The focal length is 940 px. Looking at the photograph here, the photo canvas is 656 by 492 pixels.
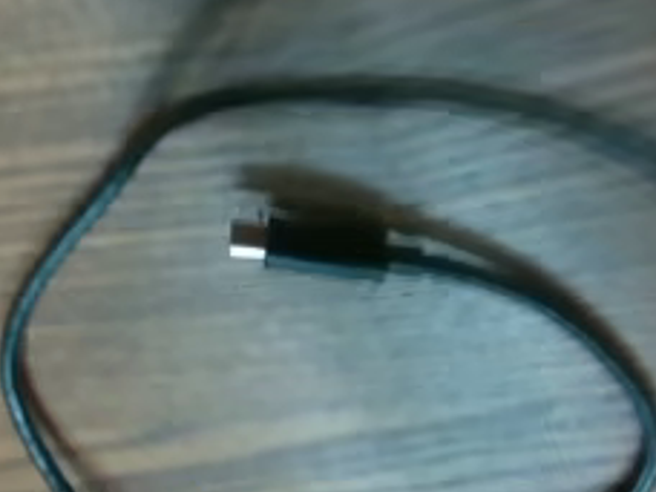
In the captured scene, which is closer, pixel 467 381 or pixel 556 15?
pixel 556 15

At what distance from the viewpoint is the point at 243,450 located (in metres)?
0.221

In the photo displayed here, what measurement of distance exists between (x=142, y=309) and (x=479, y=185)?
0.075 metres

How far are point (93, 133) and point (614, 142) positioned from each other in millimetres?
93

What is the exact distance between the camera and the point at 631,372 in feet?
0.651

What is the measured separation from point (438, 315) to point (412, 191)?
0.030 metres

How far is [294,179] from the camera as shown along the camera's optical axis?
17.8 cm

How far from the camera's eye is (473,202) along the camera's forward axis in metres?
0.179

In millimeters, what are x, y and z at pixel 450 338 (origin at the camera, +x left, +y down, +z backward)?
(-24, 19, -198)

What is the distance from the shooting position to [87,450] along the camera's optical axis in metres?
0.226

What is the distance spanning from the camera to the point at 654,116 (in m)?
0.167

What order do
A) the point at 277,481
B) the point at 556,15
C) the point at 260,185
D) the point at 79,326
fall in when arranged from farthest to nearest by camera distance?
the point at 277,481
the point at 79,326
the point at 260,185
the point at 556,15

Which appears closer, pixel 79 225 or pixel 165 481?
pixel 79 225

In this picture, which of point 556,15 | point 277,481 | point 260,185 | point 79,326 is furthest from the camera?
point 277,481

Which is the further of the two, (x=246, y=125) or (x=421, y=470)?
(x=421, y=470)

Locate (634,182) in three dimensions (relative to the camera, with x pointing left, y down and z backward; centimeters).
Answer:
(-5.2, -1.1, -17.4)

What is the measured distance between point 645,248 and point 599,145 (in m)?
0.024

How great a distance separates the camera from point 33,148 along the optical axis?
0.583ft

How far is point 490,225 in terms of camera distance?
18.1 centimetres

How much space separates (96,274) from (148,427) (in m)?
0.045

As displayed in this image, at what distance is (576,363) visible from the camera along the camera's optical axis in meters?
0.199

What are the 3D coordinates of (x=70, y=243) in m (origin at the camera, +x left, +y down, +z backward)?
(0.053, -0.001, -0.188)
